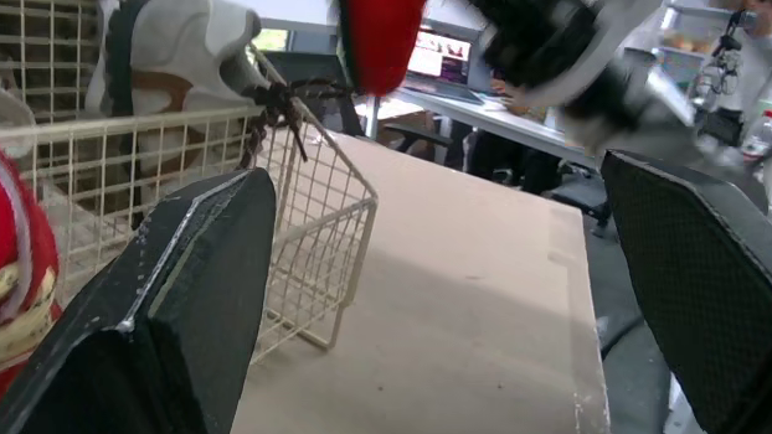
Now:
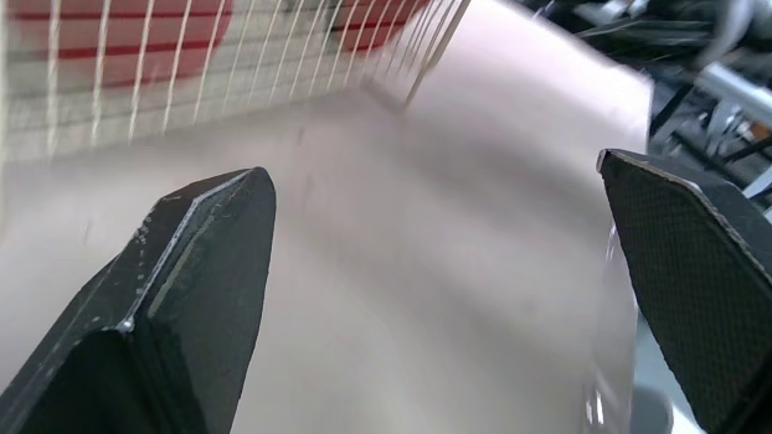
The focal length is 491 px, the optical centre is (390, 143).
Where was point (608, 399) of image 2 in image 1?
out of view
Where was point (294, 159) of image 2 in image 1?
out of view
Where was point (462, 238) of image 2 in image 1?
out of view
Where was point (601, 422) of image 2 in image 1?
out of view
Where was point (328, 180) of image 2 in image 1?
out of view
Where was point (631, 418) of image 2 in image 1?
out of view
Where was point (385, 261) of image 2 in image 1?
out of view
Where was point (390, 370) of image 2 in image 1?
out of view
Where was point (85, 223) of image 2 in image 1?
out of view
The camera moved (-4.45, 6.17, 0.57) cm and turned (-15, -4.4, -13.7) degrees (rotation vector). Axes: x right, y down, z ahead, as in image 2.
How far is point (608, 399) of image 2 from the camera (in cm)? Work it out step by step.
In image 1: out of view, so can't triangulate
Estimated depth ≈ 19.9 cm
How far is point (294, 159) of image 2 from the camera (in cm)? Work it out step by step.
In image 1: out of view, so can't triangulate
Estimated depth ≈ 24.9 cm
